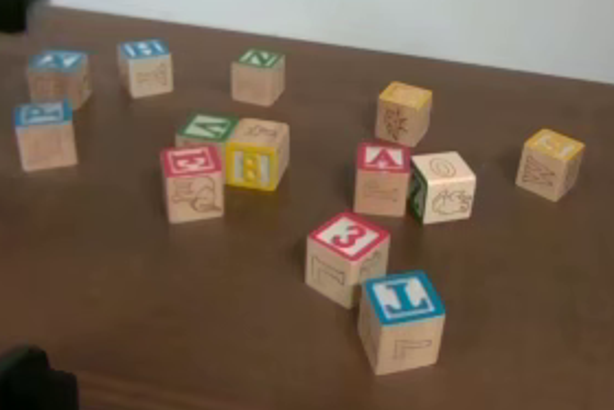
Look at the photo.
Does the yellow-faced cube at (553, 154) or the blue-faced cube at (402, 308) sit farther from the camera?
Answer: I think the yellow-faced cube.
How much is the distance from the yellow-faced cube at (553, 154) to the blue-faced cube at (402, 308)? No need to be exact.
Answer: Approximately 7 in.
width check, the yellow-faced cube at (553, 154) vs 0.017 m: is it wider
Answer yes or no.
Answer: yes
